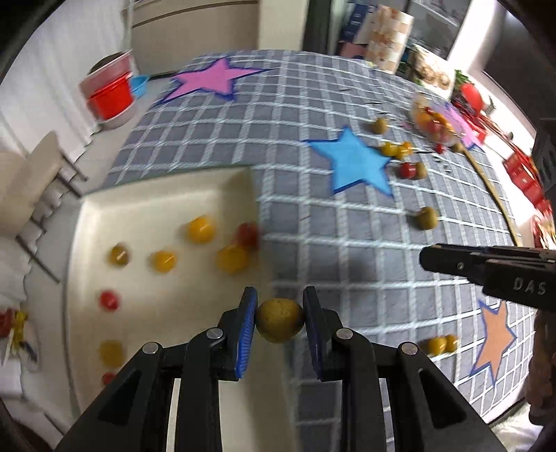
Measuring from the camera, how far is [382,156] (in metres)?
0.254

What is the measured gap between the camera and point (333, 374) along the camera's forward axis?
6.1 cm

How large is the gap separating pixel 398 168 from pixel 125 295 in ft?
1.155

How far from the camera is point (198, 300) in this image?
0.545ft

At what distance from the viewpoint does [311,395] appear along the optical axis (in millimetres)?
143

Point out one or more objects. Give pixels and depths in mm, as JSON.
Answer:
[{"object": "white tray", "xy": [166, 194], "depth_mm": 201}, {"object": "dull yellow-green round fruit", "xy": [279, 321], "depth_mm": 97}]

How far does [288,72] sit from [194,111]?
0.215 meters

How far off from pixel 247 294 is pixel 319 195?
0.146 m

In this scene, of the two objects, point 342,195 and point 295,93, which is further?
point 295,93

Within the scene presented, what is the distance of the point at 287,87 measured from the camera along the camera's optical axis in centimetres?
31.2

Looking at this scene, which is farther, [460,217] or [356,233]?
[460,217]

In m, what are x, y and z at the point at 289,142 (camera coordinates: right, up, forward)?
(0.012, 0.118, 0.249)

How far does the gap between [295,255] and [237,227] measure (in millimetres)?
59

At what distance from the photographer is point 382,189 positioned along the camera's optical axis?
23.0 cm

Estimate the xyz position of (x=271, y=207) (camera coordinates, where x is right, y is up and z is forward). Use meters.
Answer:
(-0.008, 0.030, 0.210)

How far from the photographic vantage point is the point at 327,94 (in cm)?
31.1

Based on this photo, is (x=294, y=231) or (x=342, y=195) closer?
(x=294, y=231)

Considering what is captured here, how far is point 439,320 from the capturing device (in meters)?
0.171
